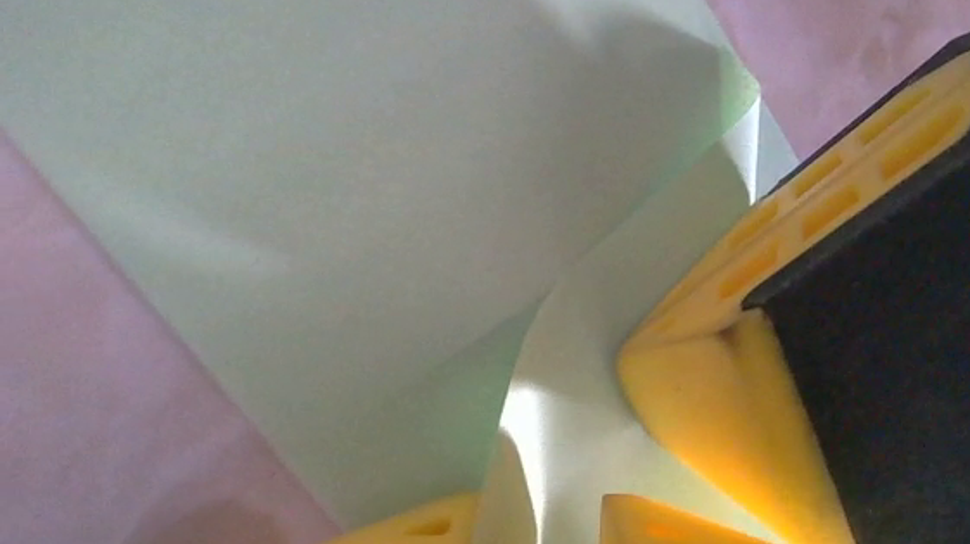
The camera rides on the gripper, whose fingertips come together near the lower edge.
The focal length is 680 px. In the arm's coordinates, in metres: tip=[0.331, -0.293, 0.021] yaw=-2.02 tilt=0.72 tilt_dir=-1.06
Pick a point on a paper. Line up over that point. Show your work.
Paper: at (343, 101)
Where the gripper would land: (534, 521)
Error right in the picture ≈ -0.029 m
Error up in the picture ≈ 0.057 m
Picture right, in the arm's axes = (cos(yaw), sin(yaw)) = (cos(-2.02), sin(-2.02)) = (-0.434, -0.901)
Picture up, in the arm's axes = (-sin(yaw), cos(yaw)) = (0.901, -0.434)
Move = error right × picture right + error up × picture up = -0.029 × (-0.434, -0.901) + 0.057 × (0.901, -0.434) = (0.064, 0.001) m
Goal = tip + move = (0.331, -0.293) + (0.064, 0.001) = (0.395, -0.292) m
Distance to move = √(0.064² + 0.001²) = 0.064 m
Lined up to begin with (within 0.02 m)? 0.064 ≥ 0.02, so no
